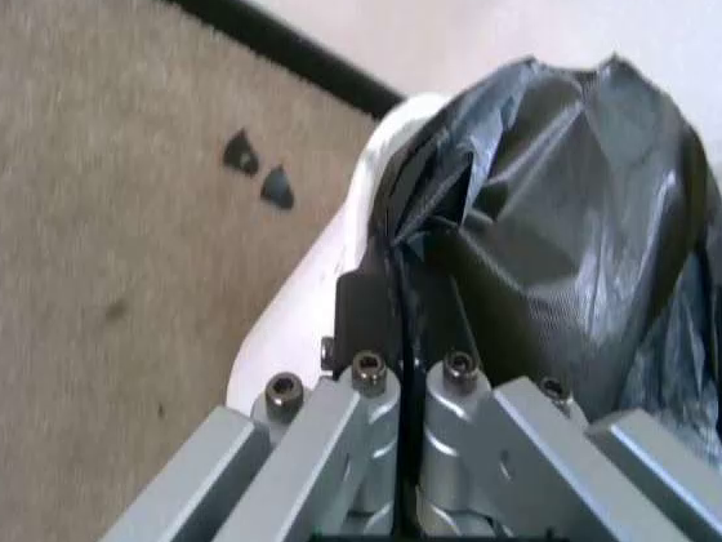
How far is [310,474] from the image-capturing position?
6.7cm

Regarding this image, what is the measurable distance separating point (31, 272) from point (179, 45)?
0.266m

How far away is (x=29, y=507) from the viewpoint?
1.009ft

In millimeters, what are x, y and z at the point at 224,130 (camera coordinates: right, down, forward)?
(-167, -129, 507)

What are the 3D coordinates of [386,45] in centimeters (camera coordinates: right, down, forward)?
(3.7, -24.1, 59.1)

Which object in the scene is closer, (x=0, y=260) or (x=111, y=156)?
(x=0, y=260)

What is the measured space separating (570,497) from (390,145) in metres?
0.199

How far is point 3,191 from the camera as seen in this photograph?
1.155ft

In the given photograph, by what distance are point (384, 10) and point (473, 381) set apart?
1.755 feet

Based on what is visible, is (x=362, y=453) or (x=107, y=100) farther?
(x=107, y=100)

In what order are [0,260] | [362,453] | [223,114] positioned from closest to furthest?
[362,453] → [0,260] → [223,114]

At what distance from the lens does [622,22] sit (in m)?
0.592

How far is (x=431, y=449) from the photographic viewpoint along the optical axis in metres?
0.094

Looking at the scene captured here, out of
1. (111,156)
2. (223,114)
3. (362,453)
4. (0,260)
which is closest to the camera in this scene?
(362,453)

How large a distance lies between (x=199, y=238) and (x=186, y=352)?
0.097m

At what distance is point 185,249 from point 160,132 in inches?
4.23

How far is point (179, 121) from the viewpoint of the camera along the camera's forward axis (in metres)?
0.473

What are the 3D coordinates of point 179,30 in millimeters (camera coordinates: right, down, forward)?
(-225, -225, 507)

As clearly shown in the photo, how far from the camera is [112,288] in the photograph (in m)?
0.384

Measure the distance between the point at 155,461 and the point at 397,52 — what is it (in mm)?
494

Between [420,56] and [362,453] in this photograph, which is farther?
[420,56]

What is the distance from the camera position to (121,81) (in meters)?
0.444

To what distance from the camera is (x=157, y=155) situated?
0.446m
